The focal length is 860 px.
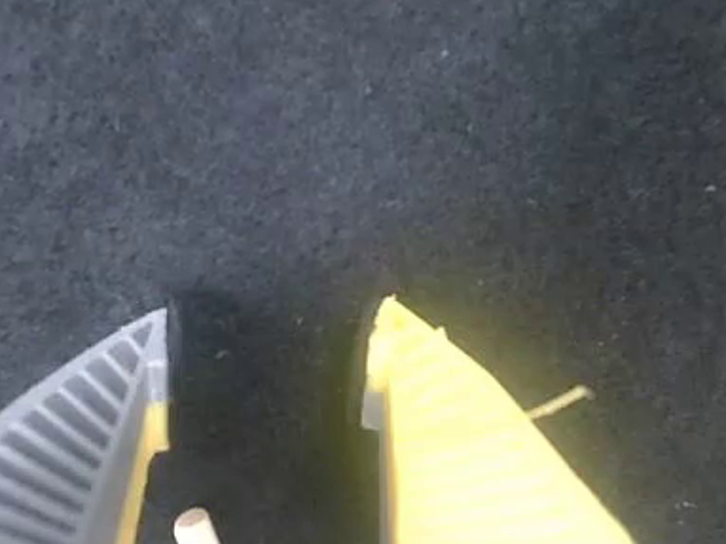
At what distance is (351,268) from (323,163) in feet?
0.05

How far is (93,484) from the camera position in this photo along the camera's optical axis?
0.09 meters

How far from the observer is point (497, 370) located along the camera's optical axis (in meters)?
0.14

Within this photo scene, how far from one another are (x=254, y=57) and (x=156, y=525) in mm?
73

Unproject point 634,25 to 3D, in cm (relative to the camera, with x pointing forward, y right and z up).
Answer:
(12.2, 3.7, 3.4)

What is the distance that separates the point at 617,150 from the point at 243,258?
56mm

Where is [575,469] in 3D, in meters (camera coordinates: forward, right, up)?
(0.145, 0.033, -0.031)

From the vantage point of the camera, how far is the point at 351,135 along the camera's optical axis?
4.68 inches

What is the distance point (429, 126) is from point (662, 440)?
0.214ft

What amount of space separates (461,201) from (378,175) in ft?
0.04

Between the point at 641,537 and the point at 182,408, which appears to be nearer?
the point at 182,408

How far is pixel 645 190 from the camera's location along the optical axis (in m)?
0.13

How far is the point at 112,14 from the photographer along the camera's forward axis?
10.7 cm

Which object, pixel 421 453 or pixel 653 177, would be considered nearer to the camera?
pixel 421 453

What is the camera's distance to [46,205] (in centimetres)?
11.3

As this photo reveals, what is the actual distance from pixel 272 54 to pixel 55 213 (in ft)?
0.12

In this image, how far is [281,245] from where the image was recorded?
12.2cm

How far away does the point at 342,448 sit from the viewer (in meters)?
0.14

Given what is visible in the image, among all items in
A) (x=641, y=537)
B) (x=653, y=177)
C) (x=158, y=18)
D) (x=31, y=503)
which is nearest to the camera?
(x=31, y=503)

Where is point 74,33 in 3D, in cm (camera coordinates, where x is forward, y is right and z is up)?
(10.7, -3.7, 3.1)

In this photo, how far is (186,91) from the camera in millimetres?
112

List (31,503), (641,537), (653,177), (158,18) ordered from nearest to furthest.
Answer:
(31,503), (158,18), (653,177), (641,537)

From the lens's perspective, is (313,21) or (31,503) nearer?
(31,503)
